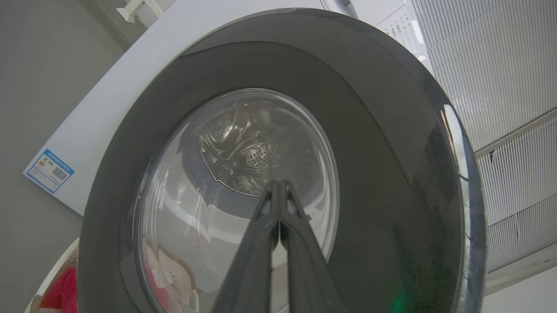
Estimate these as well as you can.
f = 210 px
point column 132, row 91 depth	38.2 centimetres
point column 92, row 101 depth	39.7 centimetres
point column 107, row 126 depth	40.6 centimetres
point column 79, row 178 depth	44.3 centimetres
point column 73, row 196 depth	45.9 centimetres
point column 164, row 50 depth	36.4 centimetres
